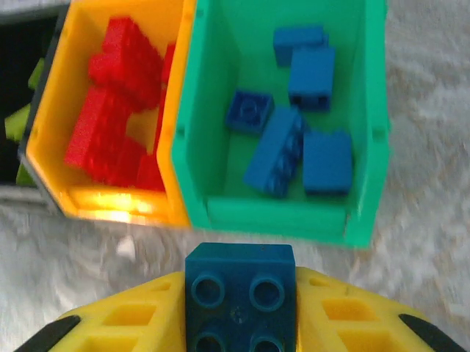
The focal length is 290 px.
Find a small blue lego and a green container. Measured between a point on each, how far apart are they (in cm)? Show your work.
Small blue lego: pixel (250, 109), depth: about 23.1 cm
Green container: pixel (232, 53), depth: about 24.5 cm
Gap in the image plane: about 5.4 cm
Depth gap = 24.5 - 23.1 = 1.4 cm
Distance = sqrt(gap in the image plane^2 + depth gap^2) = sqrt(5.4^2 + 1.4^2) = 5.6 cm
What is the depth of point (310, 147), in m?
0.199
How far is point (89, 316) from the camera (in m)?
0.064
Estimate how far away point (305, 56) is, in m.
0.215
